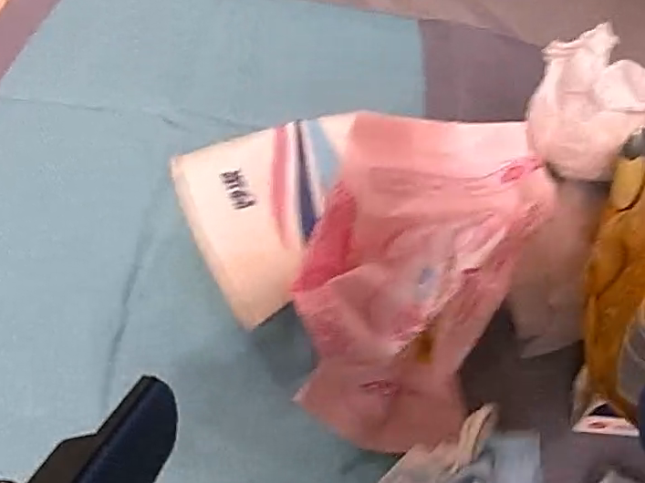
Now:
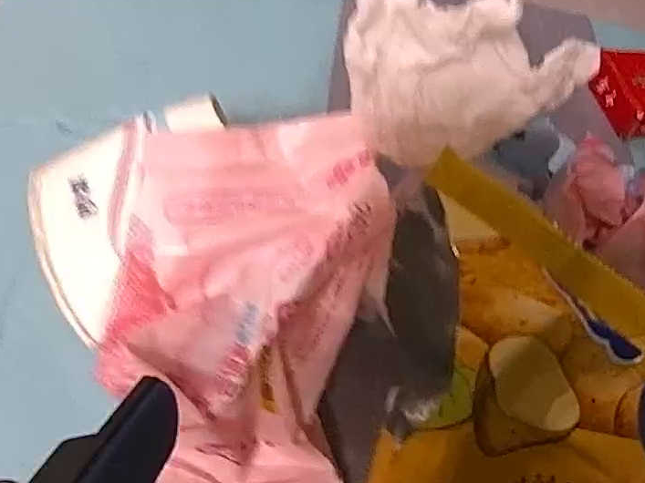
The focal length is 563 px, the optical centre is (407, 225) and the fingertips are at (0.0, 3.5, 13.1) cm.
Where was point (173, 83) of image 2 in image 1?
[276, 90]
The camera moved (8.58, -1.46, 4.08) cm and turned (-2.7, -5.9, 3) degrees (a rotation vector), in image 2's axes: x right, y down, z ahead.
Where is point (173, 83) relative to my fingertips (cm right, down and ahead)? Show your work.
Same point in image 1: (276, 90)
Lens distortion: too large to triangulate
Depth by eye ≈ 32.2 cm
Right of the camera ≈ -14.6 cm
Down from the camera ≈ -8.9 cm
Offset = (right, down, depth) − fingertips = (-14.6, -8.9, 32.2) − (0.0, 3.5, 13.1) = (-14.6, -12.4, 19.1) cm
Would closing now pinch that exact spot? no
